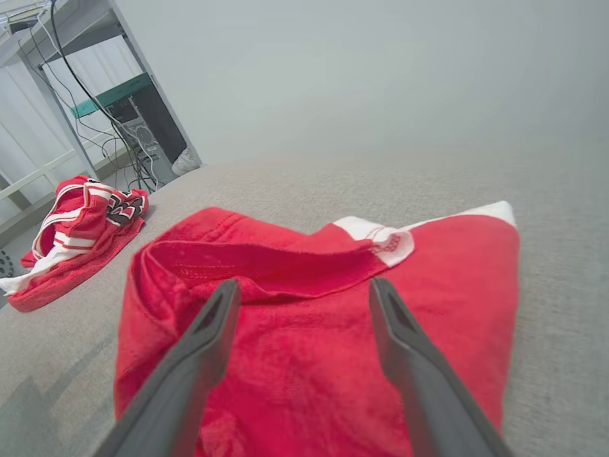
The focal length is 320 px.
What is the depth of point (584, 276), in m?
0.158
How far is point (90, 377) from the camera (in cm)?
23.5
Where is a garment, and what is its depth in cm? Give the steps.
Pixel: (93, 222)
Endpoints: (29, 311), (112, 188)
Apparent size = √((112 - 29)² + (311 - 188)²) = 148 px
Real size ≈ 16.7 cm
Depth = focal length × real size / apparent size = 320 × 16.7 / 148 = 36.1 cm
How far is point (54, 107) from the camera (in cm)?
145.9
